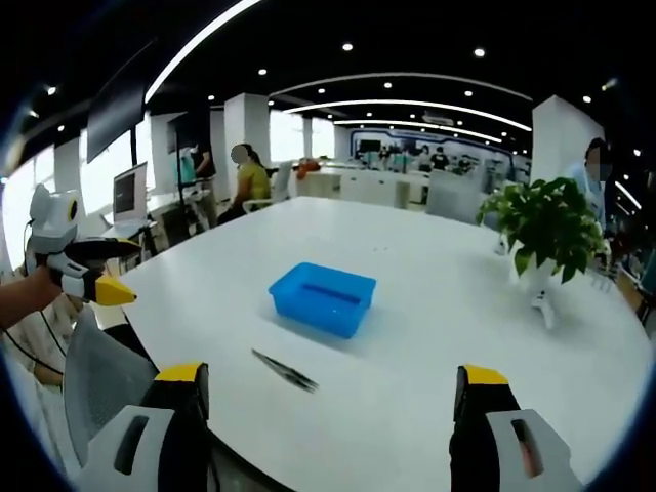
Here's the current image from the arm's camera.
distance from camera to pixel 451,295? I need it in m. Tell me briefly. From the viewpoint of this photo, pixel 451,295 is 0.44 m away.
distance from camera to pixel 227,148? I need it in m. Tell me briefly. From the viewpoint of this photo, pixel 227,148 is 3.48 m away.
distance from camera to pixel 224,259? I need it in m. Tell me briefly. From the viewpoint of this photo, pixel 224,259 is 0.58 m away.
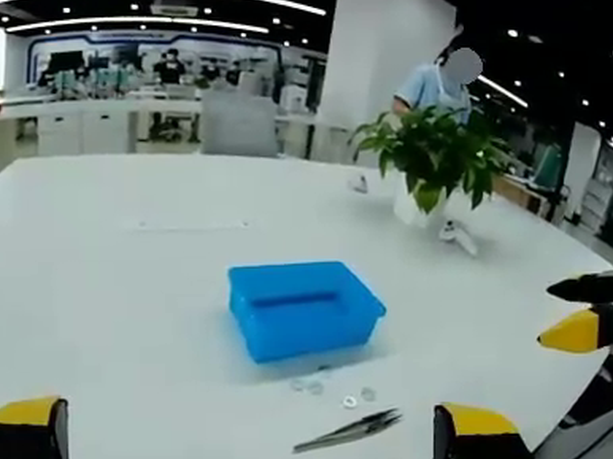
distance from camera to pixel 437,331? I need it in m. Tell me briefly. From the viewpoint of this photo, pixel 437,331 is 0.46 m away.
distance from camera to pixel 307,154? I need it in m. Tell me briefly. From the viewpoint of this photo, pixel 307,154 is 3.96 m away.
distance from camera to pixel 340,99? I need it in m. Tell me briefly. From the viewpoint of this photo, pixel 340,99 is 3.34 m away.
